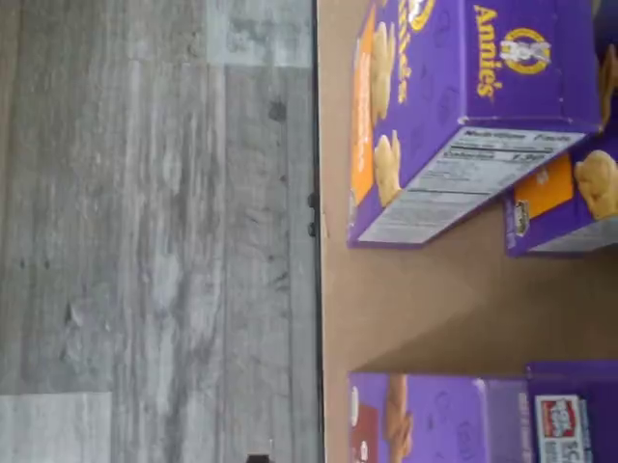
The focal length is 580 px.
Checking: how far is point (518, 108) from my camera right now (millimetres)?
181
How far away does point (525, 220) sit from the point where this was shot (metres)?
0.356
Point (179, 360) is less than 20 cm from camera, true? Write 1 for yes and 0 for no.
0
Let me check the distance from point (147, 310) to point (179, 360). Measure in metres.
0.042
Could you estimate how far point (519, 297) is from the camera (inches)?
14.9
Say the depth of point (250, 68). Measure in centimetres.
46.2
